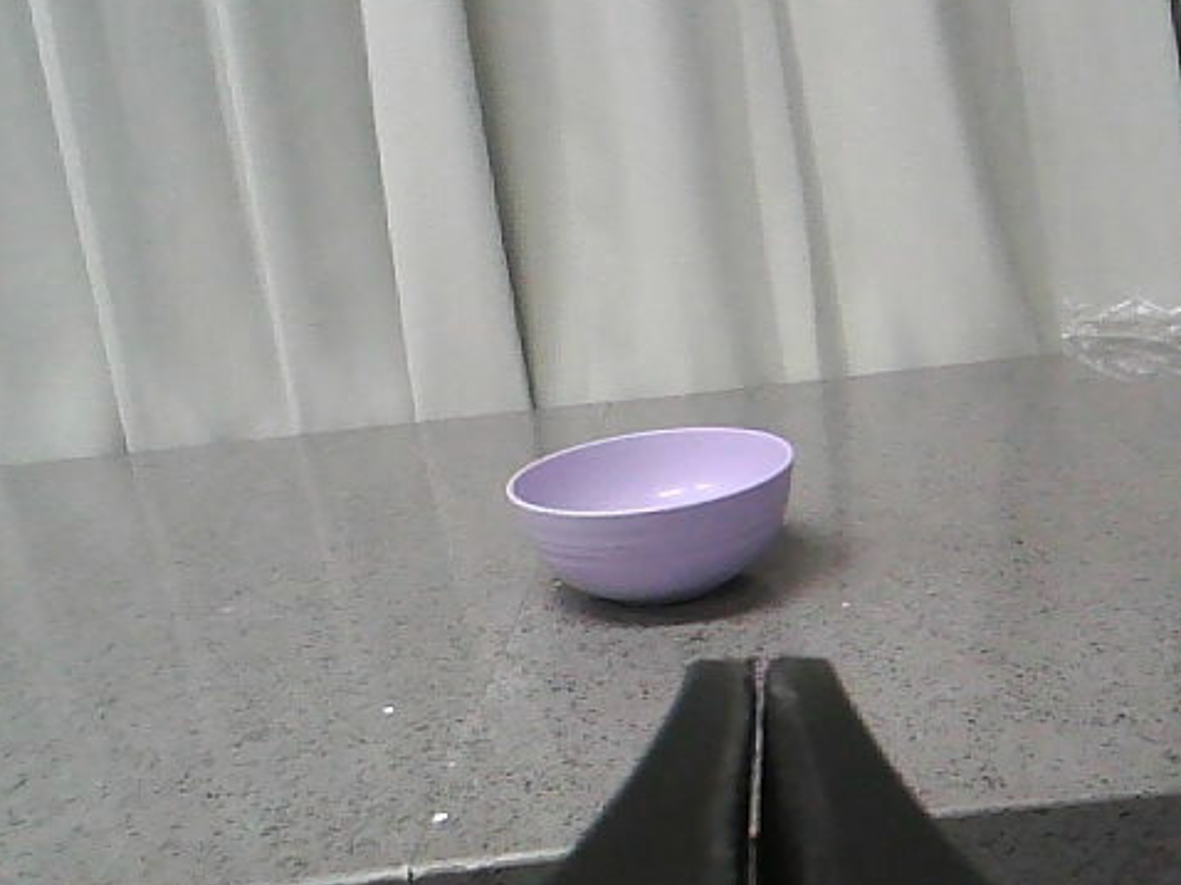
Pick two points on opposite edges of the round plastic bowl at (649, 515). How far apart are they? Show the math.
True span ≈ 11.3 cm
Opposite edges: (522, 515), (781, 515)
Span in the image = 781 - 522 = 259 px
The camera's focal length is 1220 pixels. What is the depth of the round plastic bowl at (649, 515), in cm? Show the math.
Depth = focal length · true span / span in the image = 1220 · 11.3 / 259 = 53.2 cm
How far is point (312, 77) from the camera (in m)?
0.941
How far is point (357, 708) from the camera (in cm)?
49.1
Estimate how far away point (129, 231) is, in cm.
95.6
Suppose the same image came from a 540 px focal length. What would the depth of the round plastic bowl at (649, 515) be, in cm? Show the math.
Depth = focal length · true span / span in the image = 540 · 11.3 / 259 = 23.6 cm
